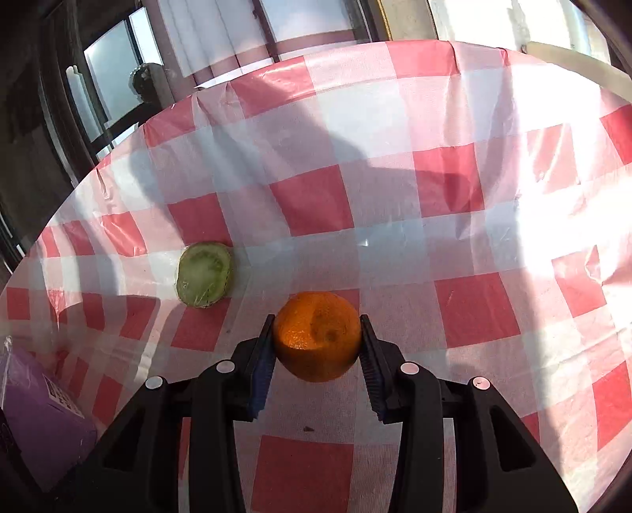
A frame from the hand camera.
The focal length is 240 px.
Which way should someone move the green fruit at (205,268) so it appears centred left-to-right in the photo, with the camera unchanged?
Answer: Right.
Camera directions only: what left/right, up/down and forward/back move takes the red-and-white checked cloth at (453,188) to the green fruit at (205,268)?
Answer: 0.204 m left / 0.064 m down / 0.028 m forward.
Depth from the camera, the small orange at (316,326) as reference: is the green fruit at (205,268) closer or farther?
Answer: Farther.
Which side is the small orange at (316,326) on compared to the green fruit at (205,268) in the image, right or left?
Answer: Right.
